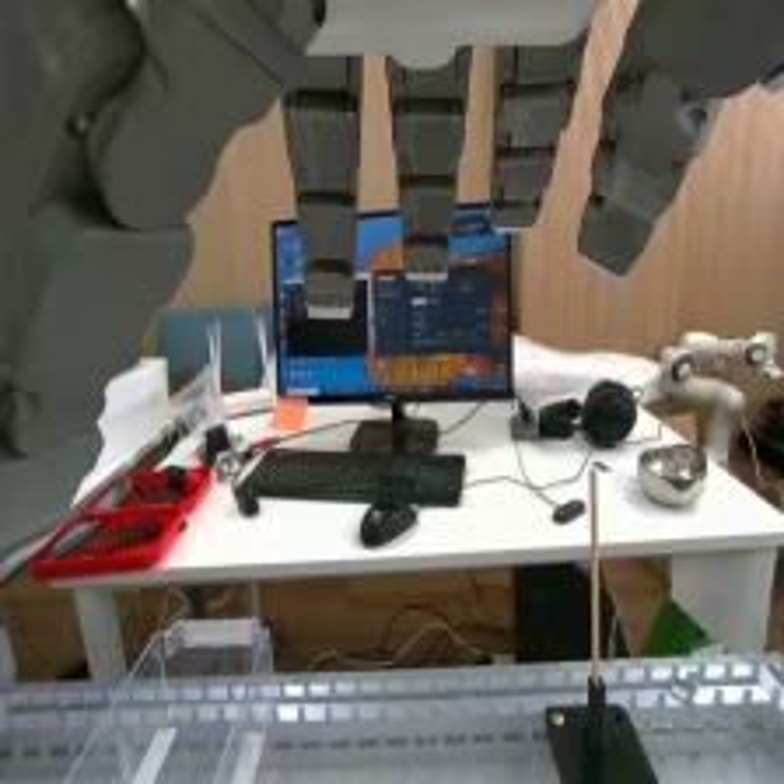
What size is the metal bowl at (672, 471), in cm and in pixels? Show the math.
True size ≈ 10.1 cm
Edge pixels: (672, 446), (672, 505)
Size in the image = 505 - 446 = 59 px
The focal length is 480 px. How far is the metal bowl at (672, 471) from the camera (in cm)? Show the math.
Depth = focal length * true size / size in the image = 480 * 10.1 / 59 = 82.2 cm
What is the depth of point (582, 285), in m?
2.58
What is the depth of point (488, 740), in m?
0.40
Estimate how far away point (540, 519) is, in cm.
81.0
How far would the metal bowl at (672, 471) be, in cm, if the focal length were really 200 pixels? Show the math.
Depth = focal length * true size / size in the image = 200 * 10.1 / 59 = 34.2 cm
